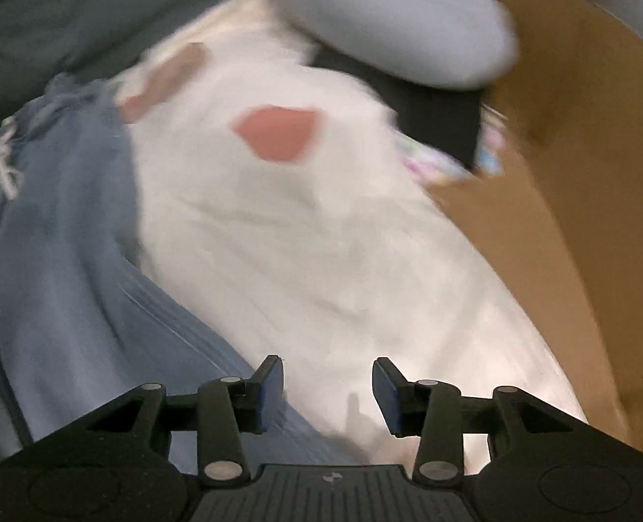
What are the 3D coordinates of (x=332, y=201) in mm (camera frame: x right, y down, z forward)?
(8, -46, 286)

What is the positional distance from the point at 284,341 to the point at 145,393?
0.582 feet

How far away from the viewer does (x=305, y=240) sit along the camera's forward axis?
0.928 ft

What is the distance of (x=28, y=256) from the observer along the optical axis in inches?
10.71

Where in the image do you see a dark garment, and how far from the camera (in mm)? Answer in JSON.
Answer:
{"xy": [437, 112], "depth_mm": 309}

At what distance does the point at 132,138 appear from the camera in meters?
0.35

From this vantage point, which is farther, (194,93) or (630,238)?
(194,93)

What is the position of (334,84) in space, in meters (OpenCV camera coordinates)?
(0.010, -0.160, 0.306)

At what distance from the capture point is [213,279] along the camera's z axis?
0.28 metres

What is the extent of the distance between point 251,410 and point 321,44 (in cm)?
36.7

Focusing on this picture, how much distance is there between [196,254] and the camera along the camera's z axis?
0.931 feet

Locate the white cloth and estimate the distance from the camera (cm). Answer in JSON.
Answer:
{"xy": [319, 240], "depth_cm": 28.3}

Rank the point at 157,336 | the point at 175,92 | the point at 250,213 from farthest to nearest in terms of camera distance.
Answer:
the point at 175,92
the point at 250,213
the point at 157,336

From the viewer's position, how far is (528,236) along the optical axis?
317 mm

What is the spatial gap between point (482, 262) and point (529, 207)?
0.11 m

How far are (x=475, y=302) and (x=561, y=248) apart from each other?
0.14 m

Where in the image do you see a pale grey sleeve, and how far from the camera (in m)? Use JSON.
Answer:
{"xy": [388, 38], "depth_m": 0.267}

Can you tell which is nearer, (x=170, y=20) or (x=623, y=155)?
(x=623, y=155)

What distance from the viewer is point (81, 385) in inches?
8.29

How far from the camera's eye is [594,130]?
27.9 centimetres
